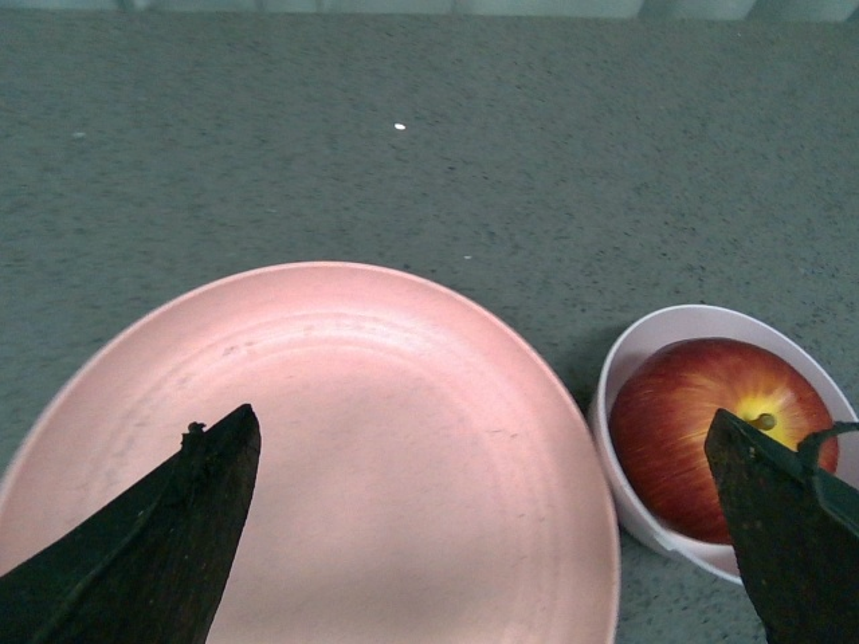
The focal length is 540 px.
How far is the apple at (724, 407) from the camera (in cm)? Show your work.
Actual size ≈ 7.5 cm
Endpoints: (643, 501), (771, 353)
Apparent size = √((771 − 643)² + (501 − 353)²) = 196 px
Distance from the camera = focal length × actual size / apparent size = 540 × 7.5 / 196 = 20.7 cm
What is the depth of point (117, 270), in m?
0.262
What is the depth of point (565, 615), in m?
0.202
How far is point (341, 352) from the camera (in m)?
0.247
